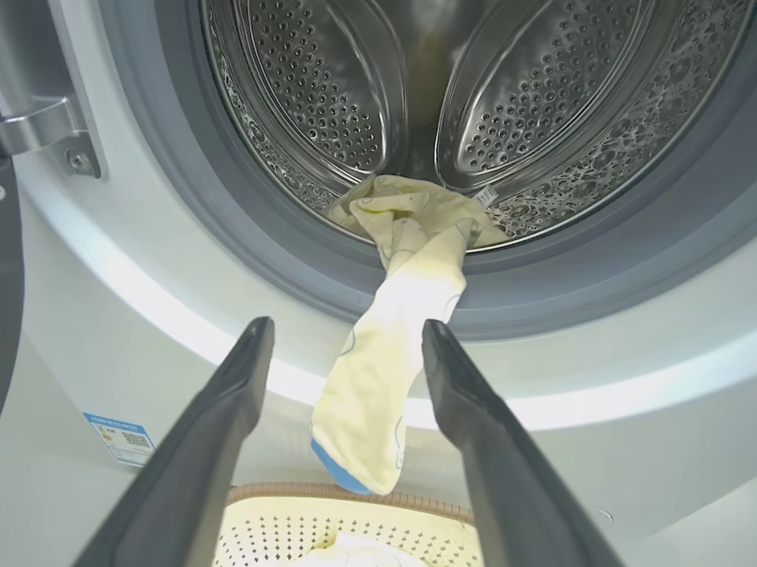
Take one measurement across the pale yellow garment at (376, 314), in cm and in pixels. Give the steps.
Physical size ≈ 21.3 cm
Endpoints: (319, 443), (435, 185)
Apparent size = √((435 − 319)² + (443 − 185)²) = 283 px
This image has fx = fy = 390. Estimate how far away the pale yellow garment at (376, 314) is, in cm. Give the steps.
Depth = focal length × physical size ÷ apparent size = 390 × 21.3 ÷ 283 = 29.4 cm
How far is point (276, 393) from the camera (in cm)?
28.7
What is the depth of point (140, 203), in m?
0.209
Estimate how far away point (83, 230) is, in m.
0.222
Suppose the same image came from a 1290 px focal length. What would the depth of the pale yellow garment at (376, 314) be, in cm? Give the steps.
Depth = focal length × physical size ÷ apparent size = 1290 × 21.3 ÷ 283 = 97.1 cm
